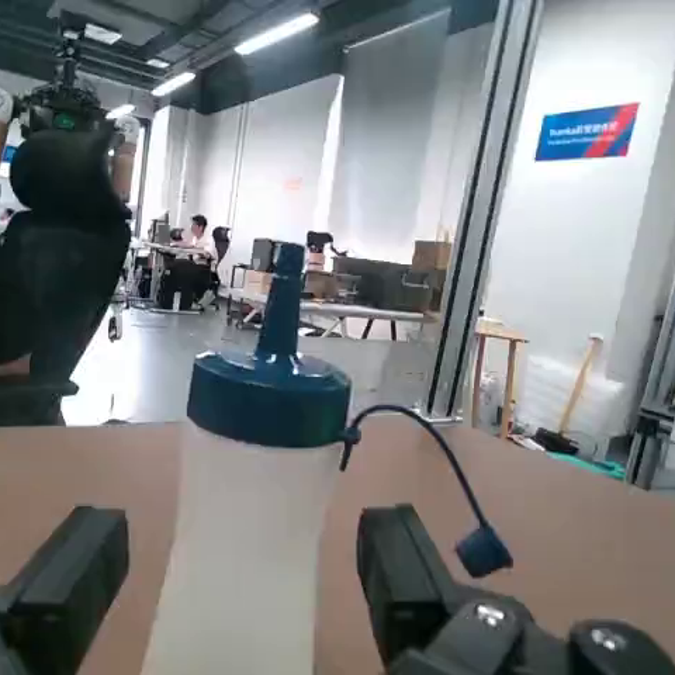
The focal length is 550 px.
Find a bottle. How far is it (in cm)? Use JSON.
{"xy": [266, 408], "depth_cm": 15.9}
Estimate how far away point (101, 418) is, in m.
2.632
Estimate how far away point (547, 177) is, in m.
3.433
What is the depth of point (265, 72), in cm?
622.9
